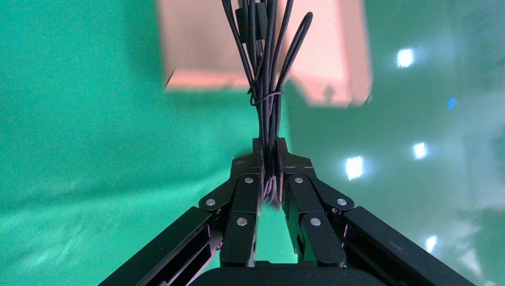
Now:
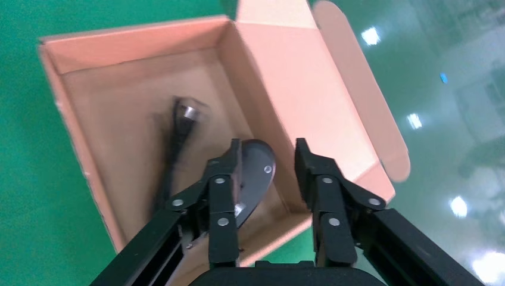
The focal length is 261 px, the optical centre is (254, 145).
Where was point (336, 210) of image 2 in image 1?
on the gripper
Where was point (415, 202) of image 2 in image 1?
[372, 139]
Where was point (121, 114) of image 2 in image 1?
out of view
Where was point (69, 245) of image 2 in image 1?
[132, 31]
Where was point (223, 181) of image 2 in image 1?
on the gripper
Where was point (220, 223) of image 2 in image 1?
on the gripper
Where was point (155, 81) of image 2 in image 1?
out of view
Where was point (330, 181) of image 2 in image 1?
on the gripper
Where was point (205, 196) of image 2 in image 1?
on the gripper
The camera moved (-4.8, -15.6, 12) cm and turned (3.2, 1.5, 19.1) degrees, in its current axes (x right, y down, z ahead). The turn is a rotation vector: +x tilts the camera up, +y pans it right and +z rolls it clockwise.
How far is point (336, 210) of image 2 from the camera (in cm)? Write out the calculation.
In image 1: it moves with the camera, so can't triangulate
Depth ~ 9.6 cm
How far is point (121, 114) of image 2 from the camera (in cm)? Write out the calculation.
In image 1: out of view, so can't triangulate
Depth ~ 26.0 cm
